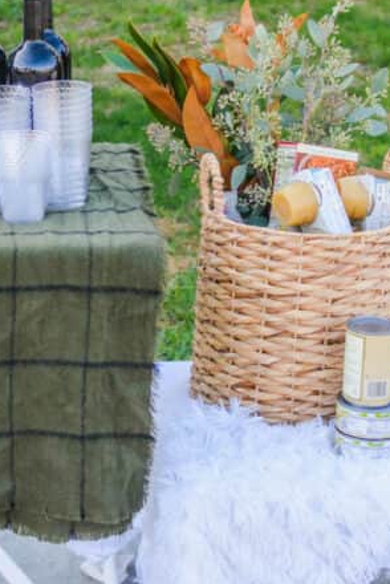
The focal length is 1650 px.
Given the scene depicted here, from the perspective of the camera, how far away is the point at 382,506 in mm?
2615

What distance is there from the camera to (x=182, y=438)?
2782 mm

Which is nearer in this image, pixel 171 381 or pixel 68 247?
pixel 68 247

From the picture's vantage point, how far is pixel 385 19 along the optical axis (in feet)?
24.3

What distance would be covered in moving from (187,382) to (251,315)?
0.36 m

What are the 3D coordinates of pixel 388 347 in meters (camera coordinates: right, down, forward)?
(0.31, 0.09, 2.64)

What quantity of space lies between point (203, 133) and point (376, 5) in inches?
196

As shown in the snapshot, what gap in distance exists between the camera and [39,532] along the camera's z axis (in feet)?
8.83

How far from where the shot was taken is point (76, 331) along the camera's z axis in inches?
101

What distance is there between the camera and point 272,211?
275cm

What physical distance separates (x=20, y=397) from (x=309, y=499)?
483 mm

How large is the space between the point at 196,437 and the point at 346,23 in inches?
190

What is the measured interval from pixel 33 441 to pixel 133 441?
0.16 metres

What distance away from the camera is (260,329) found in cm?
276

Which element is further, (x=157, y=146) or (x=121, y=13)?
(x=121, y=13)

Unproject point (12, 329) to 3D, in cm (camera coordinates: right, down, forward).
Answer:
(-28, 6, 256)

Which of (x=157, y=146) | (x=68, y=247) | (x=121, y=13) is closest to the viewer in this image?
(x=68, y=247)

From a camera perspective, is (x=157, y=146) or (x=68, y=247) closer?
(x=68, y=247)

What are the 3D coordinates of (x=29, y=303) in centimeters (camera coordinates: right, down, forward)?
(-25, 2, 254)

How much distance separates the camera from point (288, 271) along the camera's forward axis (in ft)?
8.86

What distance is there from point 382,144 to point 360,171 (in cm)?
302

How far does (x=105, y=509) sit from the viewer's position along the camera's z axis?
2.67 meters

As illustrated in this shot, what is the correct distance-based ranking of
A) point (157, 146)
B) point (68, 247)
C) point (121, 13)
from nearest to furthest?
1. point (68, 247)
2. point (157, 146)
3. point (121, 13)
